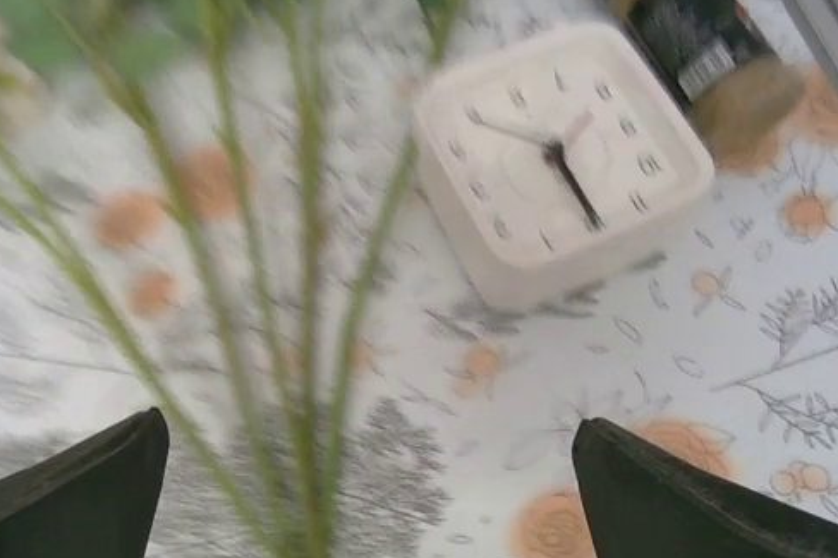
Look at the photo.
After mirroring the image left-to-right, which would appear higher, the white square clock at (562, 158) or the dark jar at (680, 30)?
the dark jar
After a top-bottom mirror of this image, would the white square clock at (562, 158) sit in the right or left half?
right
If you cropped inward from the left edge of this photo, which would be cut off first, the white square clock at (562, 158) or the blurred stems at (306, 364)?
the blurred stems
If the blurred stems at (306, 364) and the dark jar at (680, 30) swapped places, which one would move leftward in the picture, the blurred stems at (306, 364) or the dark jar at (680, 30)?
the dark jar
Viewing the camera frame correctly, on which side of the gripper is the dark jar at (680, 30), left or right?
right
